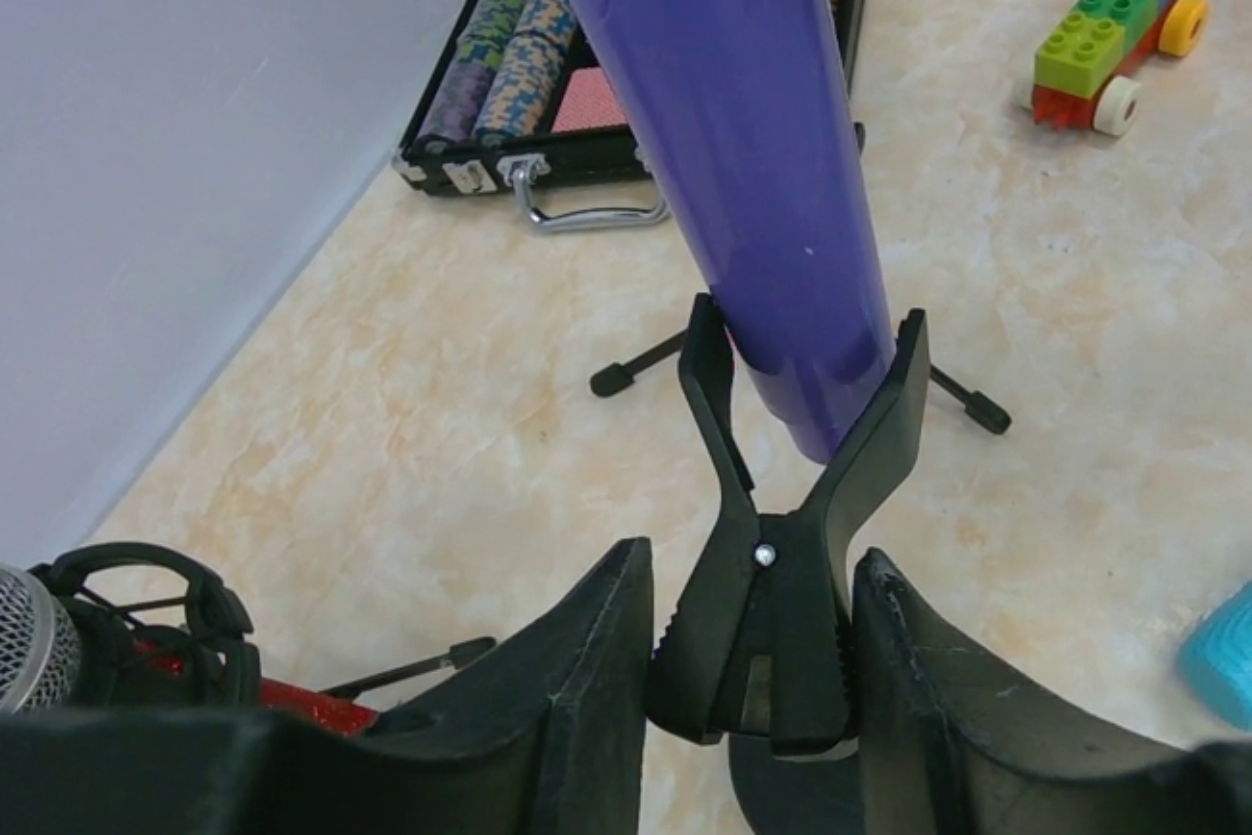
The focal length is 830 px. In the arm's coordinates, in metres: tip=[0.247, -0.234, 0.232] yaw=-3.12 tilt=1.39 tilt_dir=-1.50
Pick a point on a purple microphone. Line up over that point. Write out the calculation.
Purple microphone: at (722, 68)
Where the gripper would land: (749, 569)
Gap right in the picture ≈ 0.018 m, ignoring height (the point only appears left of the landing spot because of the viewpoint)
Gap up in the picture ≈ 0.042 m
Picture right, in the arm's axes = (cos(yaw), sin(yaw)) = (cos(-3.12), sin(-3.12)) = (-1.000, -0.022)
Picture up, in the arm's axes = (-sin(yaw), cos(yaw)) = (0.022, -1.000)
Move = gap right * picture right + gap up * picture up = 0.018 * (-1.000, -0.022) + 0.042 * (0.022, -1.000) = (-0.017, -0.042) m
Goal = tip + move = (0.247, -0.234) + (-0.017, -0.042) = (0.230, -0.276) m
Length of the move = sqrt((-0.017)^2 + (-0.042)^2) = 0.045 m
Lined up before moving (within 0.02 m)? 0.045 >= 0.02, so no
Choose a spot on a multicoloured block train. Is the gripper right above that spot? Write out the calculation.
Multicoloured block train: at (1079, 91)
Where the gripper would land: (749, 569)
Gap right in the picture ≈ 0.119 m
Gap up in the picture ≈ 0.313 m
Picture right, in the arm's axes = (cos(yaw), sin(yaw)) = (cos(-3.12), sin(-3.12)) = (-1.000, -0.022)
Picture up, in the arm's axes = (-sin(yaw), cos(yaw)) = (0.022, -1.000)
Move = gap right * picture right + gap up * picture up = 0.119 * (-1.000, -0.022) + 0.313 * (0.022, -1.000) = (-0.112, -0.316) m
Goal = tip + move = (0.247, -0.234) + (-0.112, -0.316) = (0.135, -0.550) m
Length of the move = sqrt((-0.112)^2 + (-0.316)^2) = 0.335 m
Lined up (within 0.02 m)? 0.335 >= 0.02, so no
